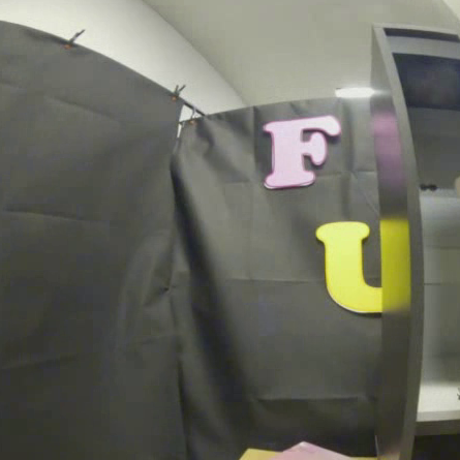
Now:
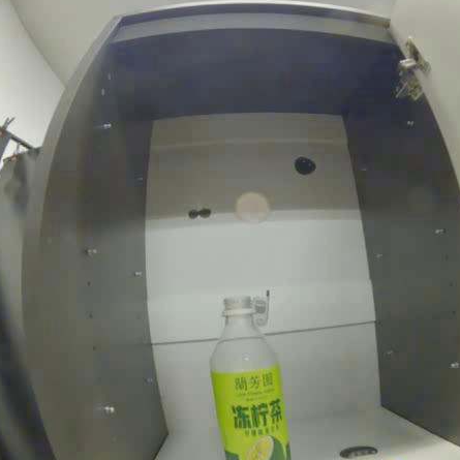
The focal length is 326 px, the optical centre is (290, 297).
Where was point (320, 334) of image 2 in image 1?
out of view
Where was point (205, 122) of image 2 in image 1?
[422, 115]
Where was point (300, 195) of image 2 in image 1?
out of view
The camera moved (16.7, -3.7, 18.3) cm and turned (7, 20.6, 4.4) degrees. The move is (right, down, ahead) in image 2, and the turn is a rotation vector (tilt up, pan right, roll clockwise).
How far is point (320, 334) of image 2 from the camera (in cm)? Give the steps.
Same point in image 1: out of view, so can't triangulate
Depth ≈ 45.9 cm
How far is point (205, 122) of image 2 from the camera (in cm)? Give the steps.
Same point in image 1: (422, 115)
Lens distortion: too large to triangulate
Depth ≈ 44.9 cm
